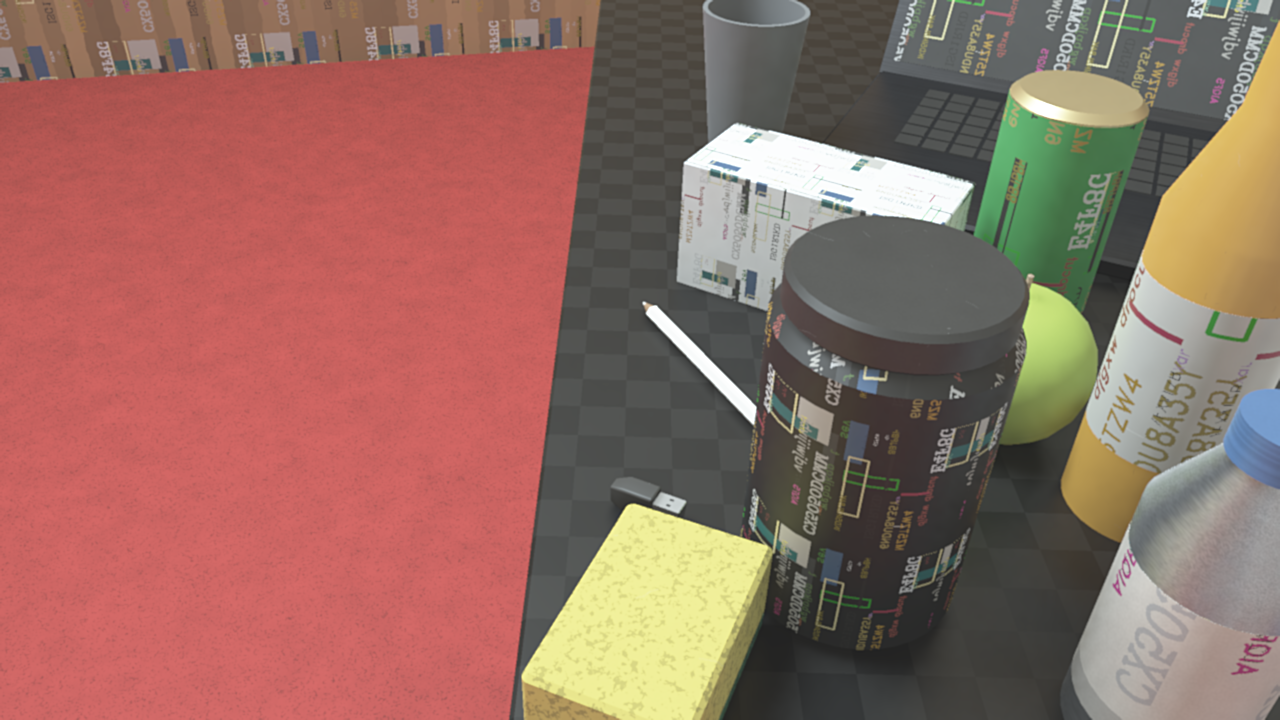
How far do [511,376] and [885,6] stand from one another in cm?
113.6

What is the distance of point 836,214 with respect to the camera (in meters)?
0.519

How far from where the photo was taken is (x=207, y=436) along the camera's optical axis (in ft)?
5.945

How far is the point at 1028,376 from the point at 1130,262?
0.212 m

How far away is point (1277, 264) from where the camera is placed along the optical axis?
13.88 inches

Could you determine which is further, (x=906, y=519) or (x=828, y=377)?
(x=906, y=519)

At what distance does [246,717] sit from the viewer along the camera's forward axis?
4.469ft

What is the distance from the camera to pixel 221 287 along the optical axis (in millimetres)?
2201

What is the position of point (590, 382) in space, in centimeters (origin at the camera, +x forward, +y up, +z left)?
(51.4, -1.1, 2.4)

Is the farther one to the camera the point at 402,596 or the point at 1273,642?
the point at 402,596

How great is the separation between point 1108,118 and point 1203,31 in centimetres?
35.5

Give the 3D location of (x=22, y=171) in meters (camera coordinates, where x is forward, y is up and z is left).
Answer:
(2.607, 0.470, 1.541)

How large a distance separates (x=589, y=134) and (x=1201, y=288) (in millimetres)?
472

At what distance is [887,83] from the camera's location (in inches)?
32.34

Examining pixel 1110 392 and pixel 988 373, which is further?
pixel 1110 392

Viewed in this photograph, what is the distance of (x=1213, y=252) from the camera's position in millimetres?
360

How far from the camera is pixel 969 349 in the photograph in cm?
30.7
